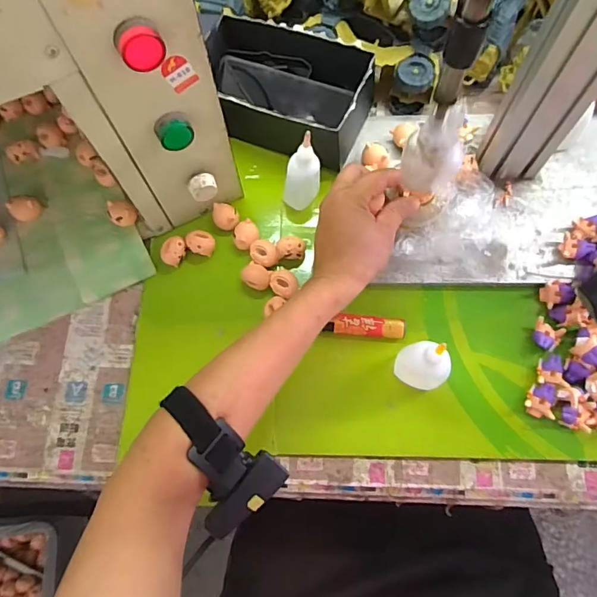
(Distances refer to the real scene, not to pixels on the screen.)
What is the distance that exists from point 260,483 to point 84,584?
0.14 metres

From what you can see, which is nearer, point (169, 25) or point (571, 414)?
point (169, 25)

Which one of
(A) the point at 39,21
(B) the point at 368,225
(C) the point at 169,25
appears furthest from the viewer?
(B) the point at 368,225

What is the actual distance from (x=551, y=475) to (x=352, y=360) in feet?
0.67

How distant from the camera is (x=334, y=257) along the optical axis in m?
0.40

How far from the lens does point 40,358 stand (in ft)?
1.52

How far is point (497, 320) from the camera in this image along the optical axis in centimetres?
45.8

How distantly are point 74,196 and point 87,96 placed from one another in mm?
227

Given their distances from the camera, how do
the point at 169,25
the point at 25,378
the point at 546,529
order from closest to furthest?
1. the point at 169,25
2. the point at 25,378
3. the point at 546,529

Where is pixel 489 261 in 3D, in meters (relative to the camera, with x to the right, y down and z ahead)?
(0.194, -0.037, 0.471)

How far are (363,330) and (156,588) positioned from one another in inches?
10.62

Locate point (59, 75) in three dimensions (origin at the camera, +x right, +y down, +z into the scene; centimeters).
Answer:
(-15.2, -14.2, 29.4)

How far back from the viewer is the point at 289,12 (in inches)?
21.30

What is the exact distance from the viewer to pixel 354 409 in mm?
444

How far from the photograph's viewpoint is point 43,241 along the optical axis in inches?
18.98

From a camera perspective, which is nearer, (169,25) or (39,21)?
(39,21)

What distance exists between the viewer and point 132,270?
0.48 m

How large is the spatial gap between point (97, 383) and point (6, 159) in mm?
281

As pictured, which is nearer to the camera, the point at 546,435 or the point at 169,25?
the point at 169,25

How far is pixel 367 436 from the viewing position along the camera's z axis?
0.44 metres

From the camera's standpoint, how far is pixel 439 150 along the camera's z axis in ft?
1.18

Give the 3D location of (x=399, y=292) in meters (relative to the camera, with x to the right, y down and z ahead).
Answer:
(0.104, -0.006, 0.474)

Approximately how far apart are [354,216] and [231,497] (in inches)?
9.68
